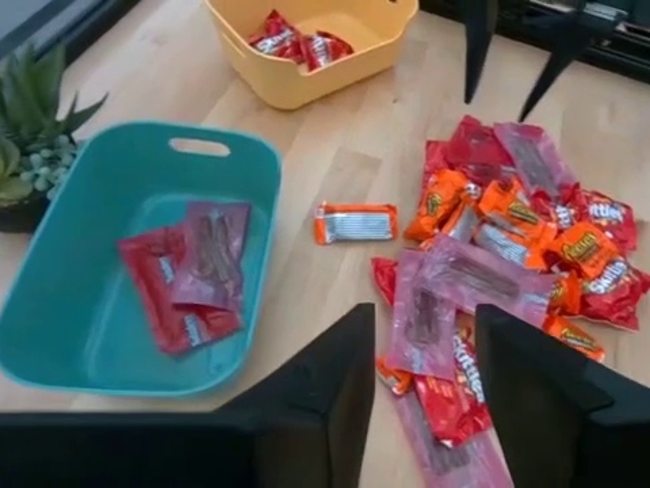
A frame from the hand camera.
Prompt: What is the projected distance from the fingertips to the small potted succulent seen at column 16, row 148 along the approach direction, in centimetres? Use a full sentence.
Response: Along the tool axis, the small potted succulent seen at column 16, row 148 sits beyond the tool tip by 22.4 cm.

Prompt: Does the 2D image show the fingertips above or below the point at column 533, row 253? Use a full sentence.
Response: The fingertips appear below the point at column 533, row 253 in the 2D image.

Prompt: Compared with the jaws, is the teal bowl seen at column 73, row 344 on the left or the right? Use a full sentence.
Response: To grasp the teal bowl seen at column 73, row 344, the jaws have to slide left.

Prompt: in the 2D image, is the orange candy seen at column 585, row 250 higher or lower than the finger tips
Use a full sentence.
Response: The orange candy seen at column 585, row 250 is higher in the 2D image.

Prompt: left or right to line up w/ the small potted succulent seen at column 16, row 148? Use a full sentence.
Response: Relative to the gripper, the small potted succulent seen at column 16, row 148 is on the left.

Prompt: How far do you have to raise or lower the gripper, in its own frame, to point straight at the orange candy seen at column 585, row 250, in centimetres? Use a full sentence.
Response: The gripper's vertical error to the orange candy seen at column 585, row 250, expressed in its own frame, is 8.8 cm down.

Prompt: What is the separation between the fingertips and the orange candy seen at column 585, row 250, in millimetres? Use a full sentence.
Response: Distance from the claw tips to the orange candy seen at column 585, row 250 is estimated at 349 mm.

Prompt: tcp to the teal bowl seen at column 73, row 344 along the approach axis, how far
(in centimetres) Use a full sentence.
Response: Only counting the approach direction, the teal bowl seen at column 73, row 344 is forward of the fingertip plane by 17.3 cm.

